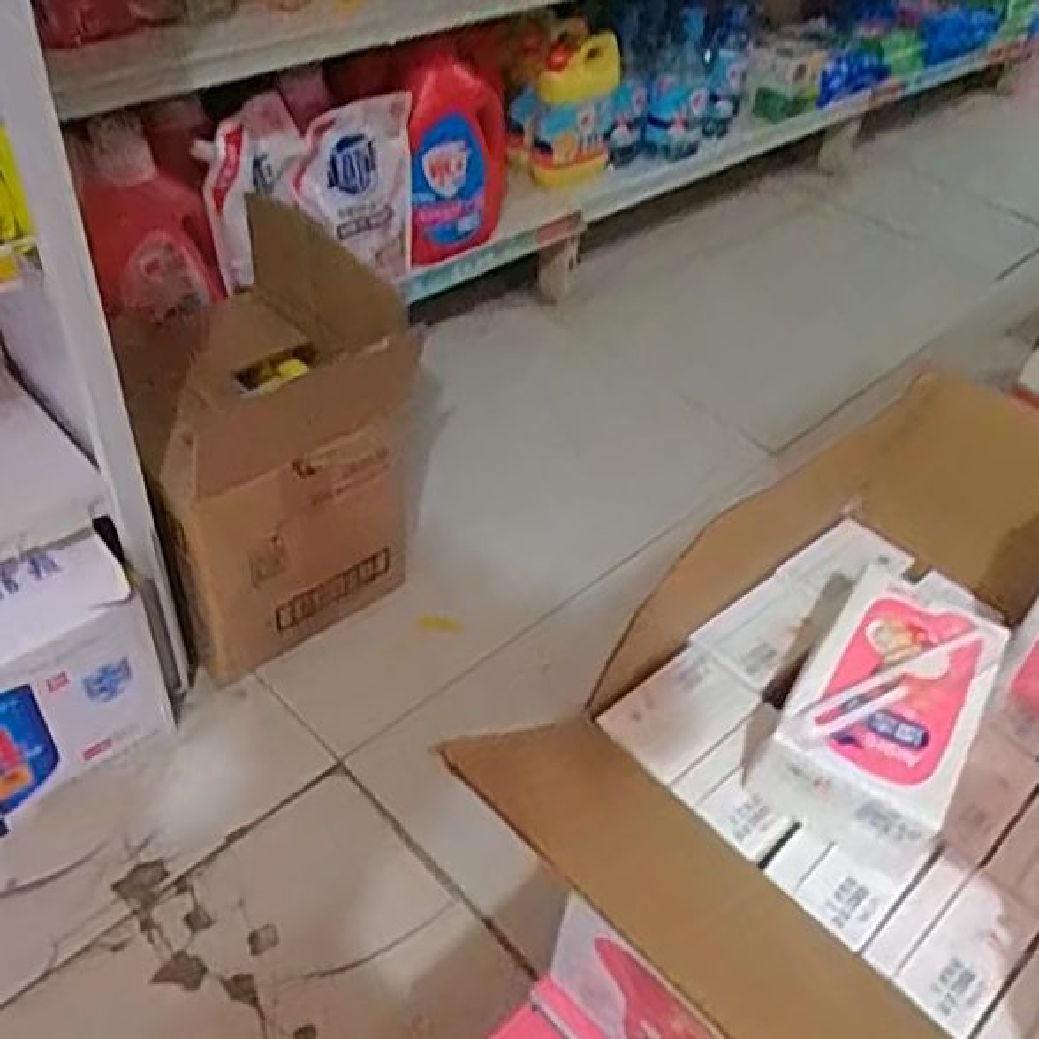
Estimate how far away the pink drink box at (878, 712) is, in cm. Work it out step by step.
Opposite edges: (952, 603), (831, 837)
Actual size ~ 10.5 cm
Size in the image = sqrt((952 - 831)**2 + (837 - 603)**2) = 263 px
Focal length ~ 1000 px
Depth = focal length * actual size / size in the image = 1000 * 10.5 / 263 = 39.9 cm
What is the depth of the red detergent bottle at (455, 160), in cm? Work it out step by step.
Opposite edges: (449, 53), (457, 255)
Actual size ~ 28.4 cm
Size in the image = sqrt((457 - 449)**2 + (255 - 53)**2) = 202 px
Depth = focal length * actual size / size in the image = 1000 * 28.4 / 202 = 140.6 cm
